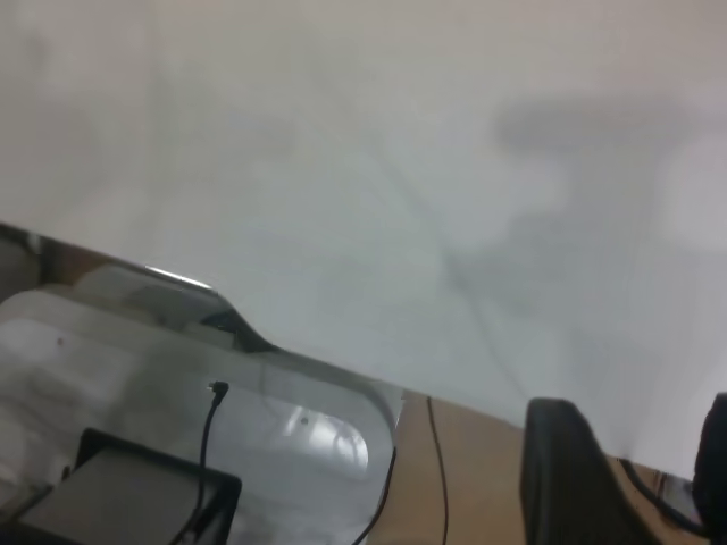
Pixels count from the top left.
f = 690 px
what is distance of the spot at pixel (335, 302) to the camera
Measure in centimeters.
Maybe 43.2 centimeters.

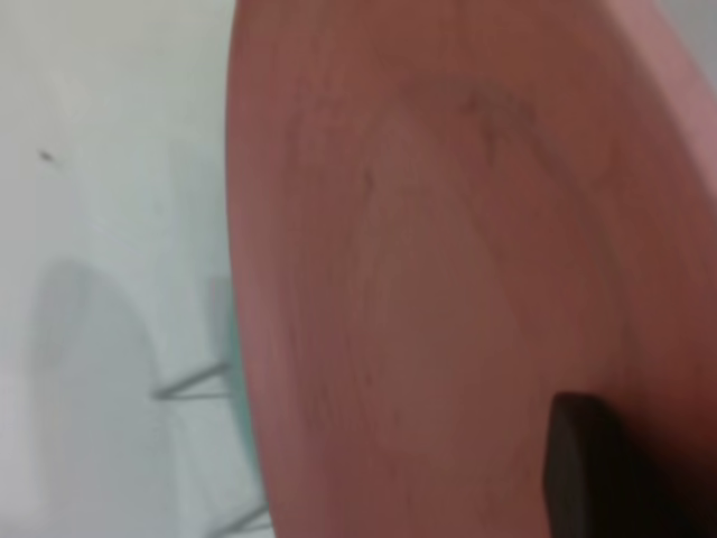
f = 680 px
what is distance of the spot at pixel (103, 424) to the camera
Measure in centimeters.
Maybe 36.4 centimeters.

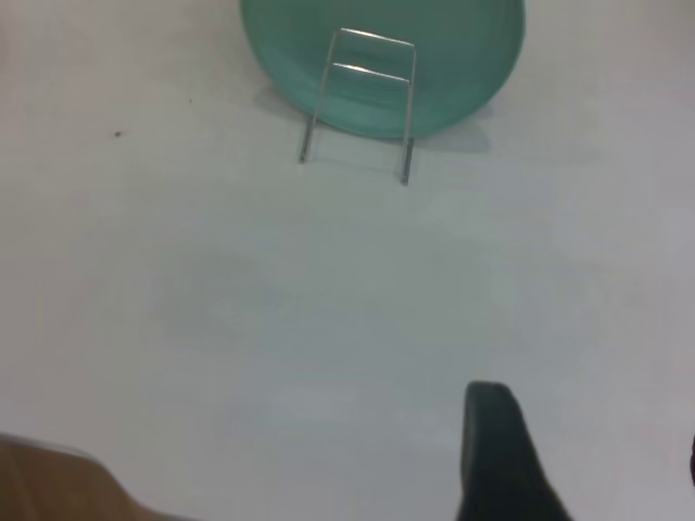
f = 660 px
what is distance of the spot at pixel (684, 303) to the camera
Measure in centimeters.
Maybe 50.3 centimeters.

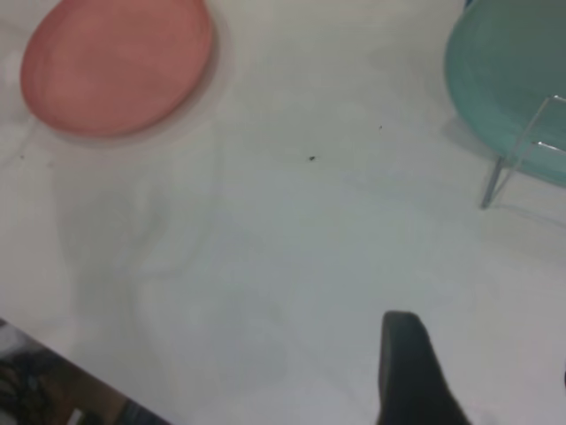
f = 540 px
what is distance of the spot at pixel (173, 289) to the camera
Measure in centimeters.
Maybe 44.9 centimeters.

